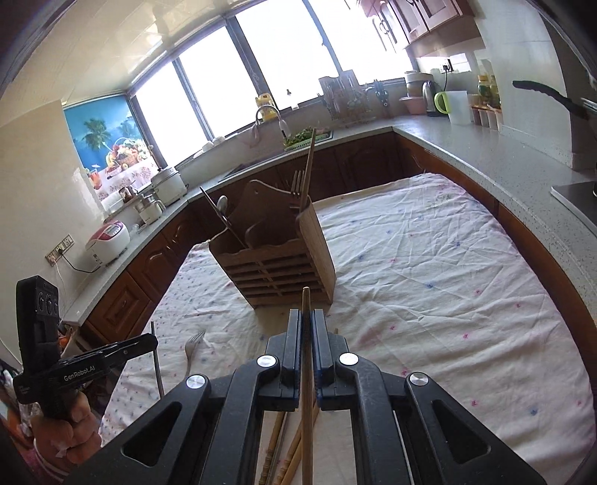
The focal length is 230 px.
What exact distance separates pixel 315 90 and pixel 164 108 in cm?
152.4

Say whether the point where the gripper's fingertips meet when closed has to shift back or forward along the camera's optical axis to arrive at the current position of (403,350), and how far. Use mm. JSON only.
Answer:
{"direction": "forward", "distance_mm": 96}

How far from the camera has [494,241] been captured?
0.27 meters

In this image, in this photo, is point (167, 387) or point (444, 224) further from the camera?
point (444, 224)

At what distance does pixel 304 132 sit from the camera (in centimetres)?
129.4

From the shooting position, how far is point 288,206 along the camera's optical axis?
12.08 inches

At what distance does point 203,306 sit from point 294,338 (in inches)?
15.68

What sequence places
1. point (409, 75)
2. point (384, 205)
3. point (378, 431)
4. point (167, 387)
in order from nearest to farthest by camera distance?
1. point (378, 431)
2. point (167, 387)
3. point (384, 205)
4. point (409, 75)

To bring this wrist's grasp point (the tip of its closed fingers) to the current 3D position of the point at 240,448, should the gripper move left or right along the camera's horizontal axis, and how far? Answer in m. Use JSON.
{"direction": "left", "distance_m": 0.016}

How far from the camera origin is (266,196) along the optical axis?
0.31 metres

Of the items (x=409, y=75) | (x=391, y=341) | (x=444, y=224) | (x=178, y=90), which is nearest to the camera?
(x=391, y=341)

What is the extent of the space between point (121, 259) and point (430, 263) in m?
1.39

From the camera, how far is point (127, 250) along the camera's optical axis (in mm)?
1091

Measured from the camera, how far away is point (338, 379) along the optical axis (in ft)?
0.24

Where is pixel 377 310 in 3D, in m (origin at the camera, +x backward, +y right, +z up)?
(-0.282, 0.097, -0.071)

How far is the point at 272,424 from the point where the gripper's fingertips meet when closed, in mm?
173

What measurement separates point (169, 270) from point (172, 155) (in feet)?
4.90

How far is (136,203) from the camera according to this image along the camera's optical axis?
1.52m

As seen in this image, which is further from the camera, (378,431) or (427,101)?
(427,101)

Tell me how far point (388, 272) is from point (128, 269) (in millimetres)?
1204

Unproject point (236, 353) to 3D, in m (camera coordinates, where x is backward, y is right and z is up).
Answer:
(-0.308, -0.098, -0.143)

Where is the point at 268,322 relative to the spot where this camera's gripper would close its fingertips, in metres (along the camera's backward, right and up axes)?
(-0.209, -0.053, -0.064)

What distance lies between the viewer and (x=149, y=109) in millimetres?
1647

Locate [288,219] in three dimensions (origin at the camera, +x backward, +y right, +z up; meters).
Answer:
(-0.317, -0.020, 0.051)

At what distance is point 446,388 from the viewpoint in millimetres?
167

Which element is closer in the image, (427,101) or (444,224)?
(444,224)

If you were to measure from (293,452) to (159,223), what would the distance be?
146.1 centimetres
